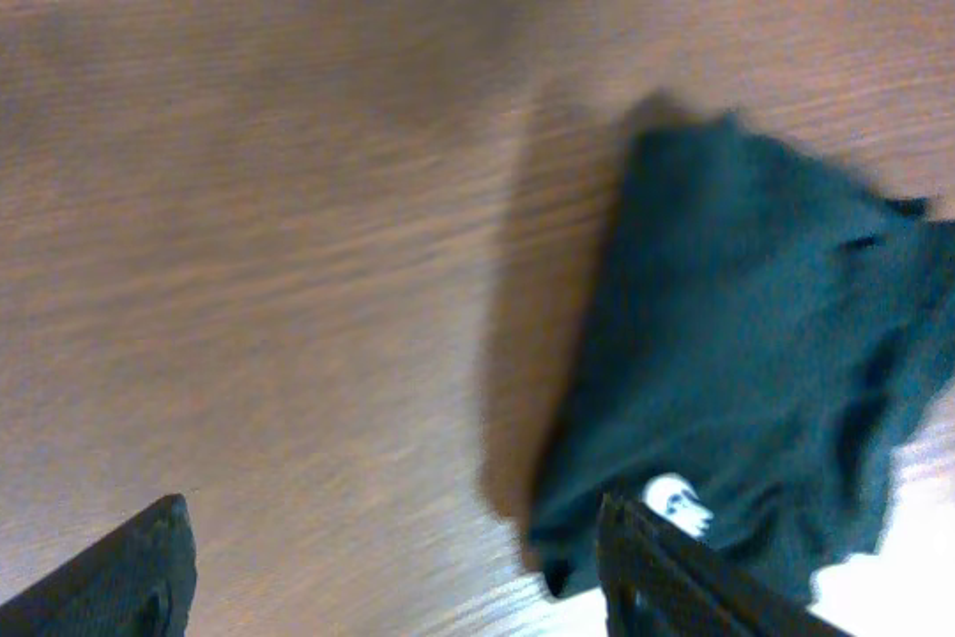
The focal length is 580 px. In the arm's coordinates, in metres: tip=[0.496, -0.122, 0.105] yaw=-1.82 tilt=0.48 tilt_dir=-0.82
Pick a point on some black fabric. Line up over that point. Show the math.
Black fabric: at (773, 335)
Where the gripper would land: (309, 397)
Error right in the image ~ 0.172 m
Error up in the image ~ 0.022 m
Image right, in the arm's axes = (cos(yaw), sin(yaw)) = (cos(-1.82), sin(-1.82)) = (-0.247, -0.969)
Image up, in the arm's axes = (-sin(yaw), cos(yaw)) = (0.969, -0.247)
Move = error right * image right + error up * image up = 0.172 * (-0.247, -0.969) + 0.022 * (0.969, -0.247) = (-0.021, -0.172) m
Goal = tip + move = (0.496, -0.122) + (-0.021, -0.172) = (0.475, -0.294) m
Length of the move = sqrt((-0.021)**2 + (-0.172)**2) = 0.173 m
Lined up already (within 0.02 m)? 0.173 >= 0.02, so no
